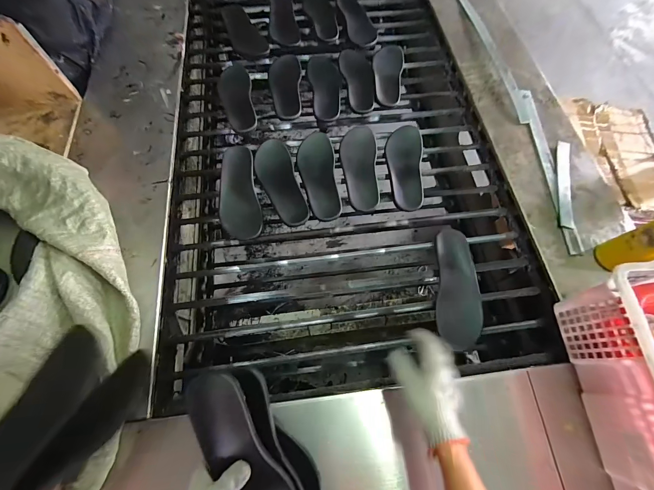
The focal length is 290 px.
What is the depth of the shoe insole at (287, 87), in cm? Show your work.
Opposite edges: (285, 55), (285, 120)
True size ≈ 18.4 cm
Size in pixels = 120 - 55 = 65 px
Distance from the camera = focal length · true size / size in pixels = 290 · 18.4 / 65 = 82.1 cm
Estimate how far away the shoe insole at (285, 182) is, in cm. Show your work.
Opposite edges: (266, 140), (295, 226)
True size ≈ 21.7 cm
Size in pixels = √((295 - 266)² + (226 - 140)²) = 91 px
Distance from the camera = focal length · true size / size in pixels = 290 · 21.7 / 91 = 69.2 cm
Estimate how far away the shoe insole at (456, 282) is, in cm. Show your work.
Opposite edges: (458, 230), (458, 351)
True size ≈ 24.6 cm
Size in pixels = 351 - 230 = 121 px
Distance from the camera = focal length · true size / size in pixels = 290 · 24.6 / 121 = 59.0 cm
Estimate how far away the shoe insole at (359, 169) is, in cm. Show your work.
Opposite edges: (356, 126), (362, 212)
True size ≈ 21.0 cm
Size in pixels = √((362 - 356)² + (212 - 126)²) = 86 px
Distance from the camera = focal length · true size / size in pixels = 290 · 21.0 / 86 = 70.8 cm
